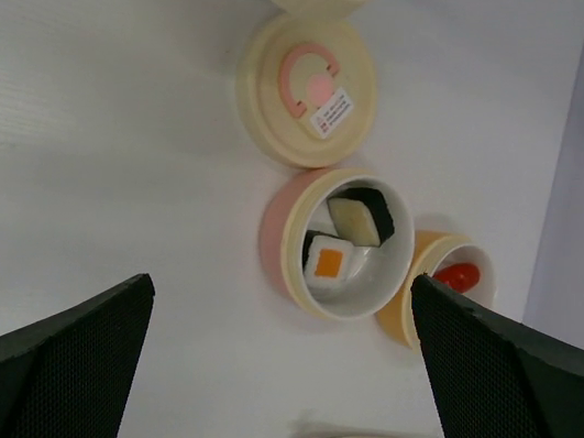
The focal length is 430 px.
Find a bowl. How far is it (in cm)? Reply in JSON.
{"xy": [375, 282], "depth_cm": 35.0}
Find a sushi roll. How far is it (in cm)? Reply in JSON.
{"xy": [361, 216], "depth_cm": 31.7}
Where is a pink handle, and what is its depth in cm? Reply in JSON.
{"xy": [295, 106], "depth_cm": 31.2}
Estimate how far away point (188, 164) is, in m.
0.294
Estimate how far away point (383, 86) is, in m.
0.374
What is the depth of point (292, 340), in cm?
36.0
